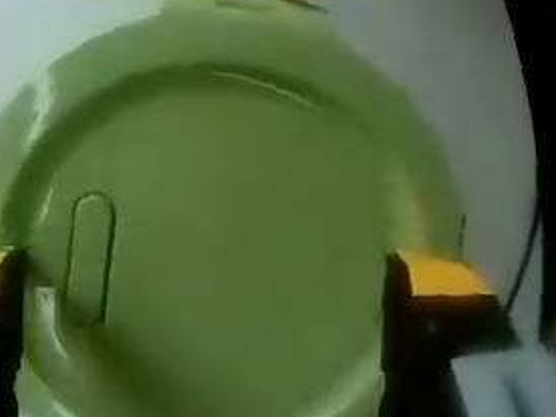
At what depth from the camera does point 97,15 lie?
0.583 feet

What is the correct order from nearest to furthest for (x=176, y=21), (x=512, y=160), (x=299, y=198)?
1. (x=176, y=21)
2. (x=299, y=198)
3. (x=512, y=160)

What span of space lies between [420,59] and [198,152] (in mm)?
150

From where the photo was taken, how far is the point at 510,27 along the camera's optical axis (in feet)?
0.751

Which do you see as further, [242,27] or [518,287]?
[518,287]

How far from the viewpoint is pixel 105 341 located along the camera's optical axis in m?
0.129

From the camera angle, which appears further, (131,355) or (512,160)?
(512,160)

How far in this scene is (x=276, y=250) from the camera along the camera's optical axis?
137mm

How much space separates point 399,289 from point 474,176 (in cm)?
15.3

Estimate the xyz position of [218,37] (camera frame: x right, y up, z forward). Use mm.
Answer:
(-17, 50, 118)

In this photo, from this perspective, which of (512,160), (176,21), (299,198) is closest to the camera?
(176,21)

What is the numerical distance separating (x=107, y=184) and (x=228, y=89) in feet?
0.157

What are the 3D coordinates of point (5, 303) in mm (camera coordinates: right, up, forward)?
(-64, -28, 88)

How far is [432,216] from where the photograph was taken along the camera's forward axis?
0.472ft

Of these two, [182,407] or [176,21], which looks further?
[182,407]

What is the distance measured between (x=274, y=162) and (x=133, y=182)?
44mm

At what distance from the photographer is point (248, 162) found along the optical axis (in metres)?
0.130

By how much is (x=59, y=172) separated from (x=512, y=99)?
24.9 centimetres

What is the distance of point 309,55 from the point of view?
4.89 inches

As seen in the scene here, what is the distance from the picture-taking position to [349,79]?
128 mm

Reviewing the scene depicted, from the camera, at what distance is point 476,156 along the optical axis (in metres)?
0.230

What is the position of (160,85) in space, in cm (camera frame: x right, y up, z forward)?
(-3.5, 3.6, 11.9)

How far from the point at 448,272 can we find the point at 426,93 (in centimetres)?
13.8
